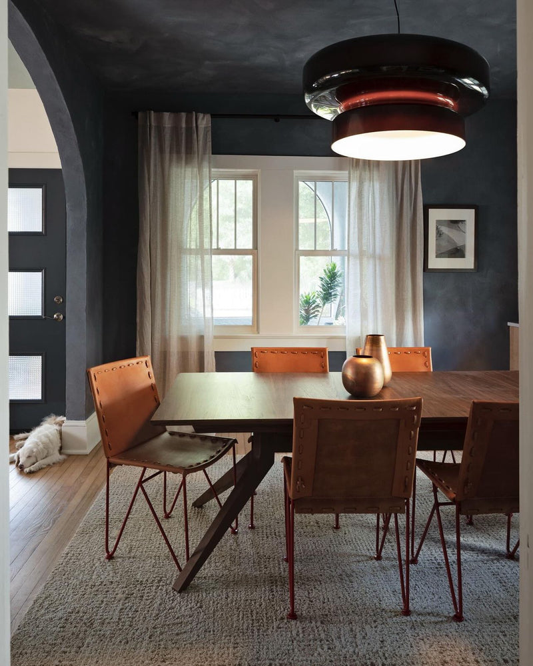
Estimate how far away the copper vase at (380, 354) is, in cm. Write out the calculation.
Opposite edges: (374, 334), (384, 385)
True span ≈ 25.4 cm
Apparent span = sqrt((384 - 374)^2 + (385 - 334)^2) = 52 px
Focal length ≈ 550 px
Distance from the camera = focal length * true span / apparent span = 550 * 25.4 / 52 = 268.7 cm
